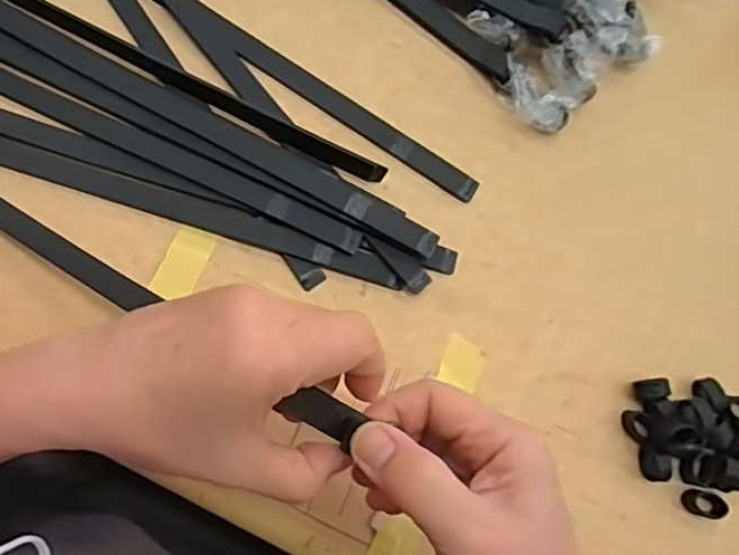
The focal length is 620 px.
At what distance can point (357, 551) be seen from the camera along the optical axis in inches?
13.86

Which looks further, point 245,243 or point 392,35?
point 392,35

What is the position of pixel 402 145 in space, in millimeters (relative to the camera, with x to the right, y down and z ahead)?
(17, -84, 401)

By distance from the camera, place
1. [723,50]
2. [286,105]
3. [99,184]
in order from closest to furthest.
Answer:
[99,184] → [286,105] → [723,50]

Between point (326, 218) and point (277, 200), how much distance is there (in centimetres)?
3.1

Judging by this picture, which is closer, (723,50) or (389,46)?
(389,46)

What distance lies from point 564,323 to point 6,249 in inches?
13.35

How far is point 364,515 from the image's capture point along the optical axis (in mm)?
355

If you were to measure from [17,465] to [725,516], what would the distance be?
46.2cm

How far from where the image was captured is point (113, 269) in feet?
1.12

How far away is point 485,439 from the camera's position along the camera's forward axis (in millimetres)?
274

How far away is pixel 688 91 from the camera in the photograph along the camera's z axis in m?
0.47

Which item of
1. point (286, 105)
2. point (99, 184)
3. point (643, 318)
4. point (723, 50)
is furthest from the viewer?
point (723, 50)

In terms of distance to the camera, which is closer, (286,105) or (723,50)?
(286,105)

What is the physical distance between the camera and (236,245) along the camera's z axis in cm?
36.5

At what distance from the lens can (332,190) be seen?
0.37 metres

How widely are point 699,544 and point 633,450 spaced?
0.06 m

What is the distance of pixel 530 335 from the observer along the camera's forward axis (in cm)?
40.9

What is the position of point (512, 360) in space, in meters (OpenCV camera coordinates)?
(0.081, 0.049, 0.402)

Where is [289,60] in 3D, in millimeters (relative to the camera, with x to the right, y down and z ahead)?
(-54, -140, 392)

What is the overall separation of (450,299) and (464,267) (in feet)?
0.07

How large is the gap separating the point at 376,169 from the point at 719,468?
0.860ft

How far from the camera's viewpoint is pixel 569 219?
0.43 meters
